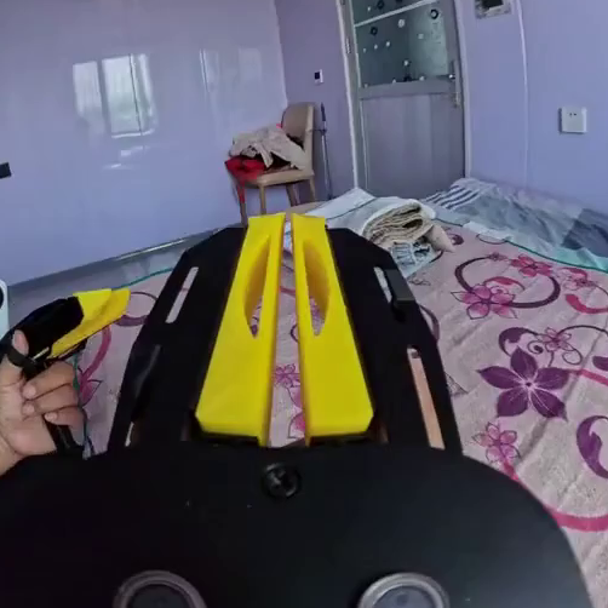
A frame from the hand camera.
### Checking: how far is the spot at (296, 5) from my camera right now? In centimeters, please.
Approx. 186.2 cm.

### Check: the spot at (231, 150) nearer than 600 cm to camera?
Yes.

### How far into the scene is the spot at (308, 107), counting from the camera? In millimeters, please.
Approx. 2198 mm.

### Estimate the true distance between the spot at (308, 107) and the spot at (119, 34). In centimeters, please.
Approx. 152.6 cm.

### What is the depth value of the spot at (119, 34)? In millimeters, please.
Approx. 1685 mm.

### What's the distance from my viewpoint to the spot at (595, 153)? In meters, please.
Approx. 0.931 m.

